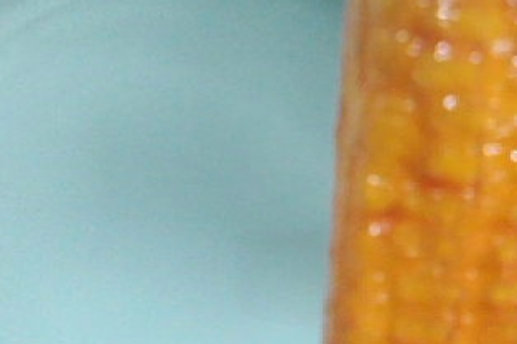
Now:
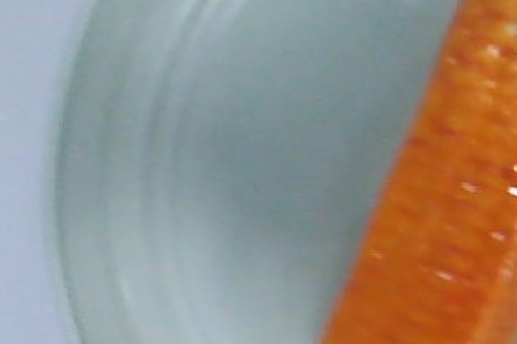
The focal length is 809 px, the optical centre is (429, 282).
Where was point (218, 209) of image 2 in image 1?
out of view
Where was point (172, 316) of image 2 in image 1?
out of view
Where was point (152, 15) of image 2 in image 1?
out of view
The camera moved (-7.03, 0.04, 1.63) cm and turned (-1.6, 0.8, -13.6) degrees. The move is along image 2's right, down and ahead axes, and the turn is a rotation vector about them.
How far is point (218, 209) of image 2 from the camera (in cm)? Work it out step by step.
In image 1: out of view, so can't triangulate
Depth by eye: about 20.8 cm
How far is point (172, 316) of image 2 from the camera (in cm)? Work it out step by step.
In image 1: out of view, so can't triangulate
Depth by eye: about 21.0 cm
